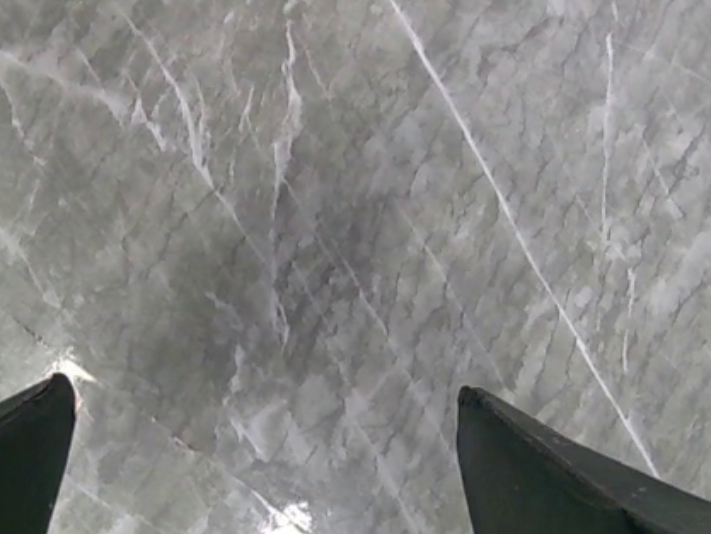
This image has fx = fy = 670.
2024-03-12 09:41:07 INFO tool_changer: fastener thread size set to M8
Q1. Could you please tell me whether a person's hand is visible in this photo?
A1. No, there is no person's hand visible in the photo.

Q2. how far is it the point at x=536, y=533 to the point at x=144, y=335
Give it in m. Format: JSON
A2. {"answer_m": 0.187}

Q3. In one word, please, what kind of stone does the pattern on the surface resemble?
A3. Marble

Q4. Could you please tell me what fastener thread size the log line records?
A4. The log line records a fastener thread size of M8.

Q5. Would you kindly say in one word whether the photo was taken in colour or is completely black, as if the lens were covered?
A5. Colour

